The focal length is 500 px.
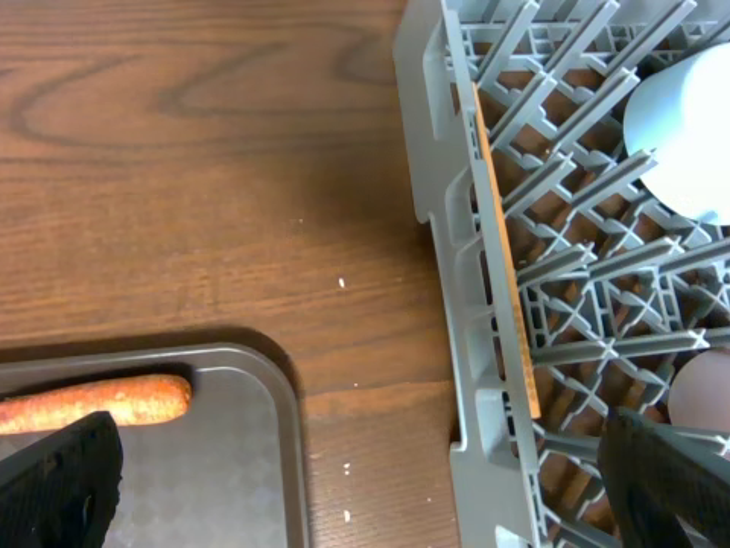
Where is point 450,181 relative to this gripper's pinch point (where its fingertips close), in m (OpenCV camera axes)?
(0.054, -0.089, 0.200)

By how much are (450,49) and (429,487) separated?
26.9 cm

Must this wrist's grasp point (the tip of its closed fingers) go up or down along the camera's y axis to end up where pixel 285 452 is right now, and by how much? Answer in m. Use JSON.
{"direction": "down", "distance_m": 0.079}

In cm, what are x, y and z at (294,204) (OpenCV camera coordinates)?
(-5.1, -5.0, 35.3)

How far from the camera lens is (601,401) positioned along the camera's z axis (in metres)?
0.343

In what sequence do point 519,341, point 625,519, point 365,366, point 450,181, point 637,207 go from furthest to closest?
point 637,207 → point 365,366 → point 450,181 → point 519,341 → point 625,519

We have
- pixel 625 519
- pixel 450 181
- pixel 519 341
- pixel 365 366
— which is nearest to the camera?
pixel 625 519

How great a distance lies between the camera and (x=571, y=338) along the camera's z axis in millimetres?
343

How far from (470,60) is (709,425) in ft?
0.947

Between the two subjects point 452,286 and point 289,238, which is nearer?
point 452,286

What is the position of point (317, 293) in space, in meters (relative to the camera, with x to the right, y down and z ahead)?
(-0.033, 0.013, 0.341)

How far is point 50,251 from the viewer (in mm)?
324

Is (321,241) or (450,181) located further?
(321,241)

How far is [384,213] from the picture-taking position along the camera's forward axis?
14.18 inches

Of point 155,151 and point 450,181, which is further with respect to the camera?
point 155,151

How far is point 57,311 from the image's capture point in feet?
1.036

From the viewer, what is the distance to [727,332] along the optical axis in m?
0.329

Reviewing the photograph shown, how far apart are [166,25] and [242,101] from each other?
88 mm

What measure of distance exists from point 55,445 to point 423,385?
27.9cm

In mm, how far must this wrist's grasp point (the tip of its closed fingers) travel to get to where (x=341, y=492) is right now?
243

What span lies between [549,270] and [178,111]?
282 mm

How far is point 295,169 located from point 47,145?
0.176 meters

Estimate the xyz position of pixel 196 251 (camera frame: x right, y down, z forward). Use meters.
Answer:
(-0.116, -0.015, 0.337)

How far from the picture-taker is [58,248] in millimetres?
325

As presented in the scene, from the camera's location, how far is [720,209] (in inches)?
12.40

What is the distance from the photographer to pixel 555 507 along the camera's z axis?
328 mm

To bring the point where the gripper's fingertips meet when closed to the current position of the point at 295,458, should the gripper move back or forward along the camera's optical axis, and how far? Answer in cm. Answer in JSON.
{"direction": "forward", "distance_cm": 21.6}
